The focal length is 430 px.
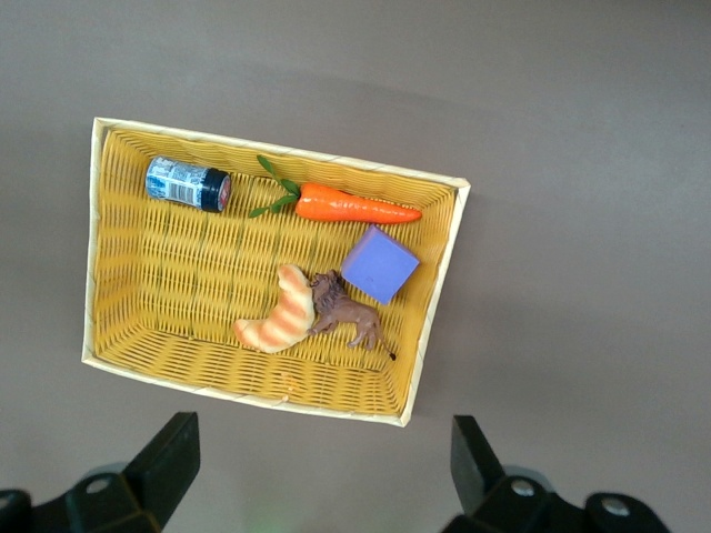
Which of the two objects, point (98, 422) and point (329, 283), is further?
point (98, 422)

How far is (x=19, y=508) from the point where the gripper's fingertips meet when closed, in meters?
0.094

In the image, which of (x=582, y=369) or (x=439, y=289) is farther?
(x=582, y=369)

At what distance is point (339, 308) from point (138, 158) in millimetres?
286

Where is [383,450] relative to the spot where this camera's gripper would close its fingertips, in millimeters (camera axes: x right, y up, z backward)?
(45, -187, -417)

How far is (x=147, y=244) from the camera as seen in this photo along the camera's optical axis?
0.522 meters

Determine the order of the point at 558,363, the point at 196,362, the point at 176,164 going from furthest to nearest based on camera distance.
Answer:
the point at 558,363 → the point at 196,362 → the point at 176,164

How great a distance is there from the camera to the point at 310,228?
1.698ft

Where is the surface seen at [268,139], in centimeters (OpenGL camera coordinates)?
(-10.5, 15.1, -50.2)

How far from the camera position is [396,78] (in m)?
0.489

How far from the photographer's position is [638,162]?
1.659 feet

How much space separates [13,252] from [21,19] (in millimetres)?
269

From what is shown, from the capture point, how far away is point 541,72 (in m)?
0.487

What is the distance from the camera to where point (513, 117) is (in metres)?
0.496

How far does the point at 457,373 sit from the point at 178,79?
0.492 m

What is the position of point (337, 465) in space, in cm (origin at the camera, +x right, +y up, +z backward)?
(-2.9, -27.0, -58.5)

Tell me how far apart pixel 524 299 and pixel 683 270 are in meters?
0.200

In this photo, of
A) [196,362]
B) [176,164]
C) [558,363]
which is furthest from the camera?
[558,363]

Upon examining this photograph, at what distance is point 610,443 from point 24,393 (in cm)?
78.9

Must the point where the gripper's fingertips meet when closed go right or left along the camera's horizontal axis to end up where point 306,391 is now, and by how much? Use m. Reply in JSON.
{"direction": "left", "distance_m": 0.052}

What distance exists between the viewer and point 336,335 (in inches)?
21.40

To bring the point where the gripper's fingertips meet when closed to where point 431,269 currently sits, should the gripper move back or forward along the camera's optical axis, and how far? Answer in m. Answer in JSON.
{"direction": "forward", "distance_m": 0.320}

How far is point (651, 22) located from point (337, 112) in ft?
1.196

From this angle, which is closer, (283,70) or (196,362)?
(283,70)

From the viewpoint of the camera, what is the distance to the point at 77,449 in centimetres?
58.3

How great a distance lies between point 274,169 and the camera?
47.3cm

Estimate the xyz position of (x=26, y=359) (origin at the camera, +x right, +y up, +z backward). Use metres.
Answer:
(-0.436, -0.119, -0.558)
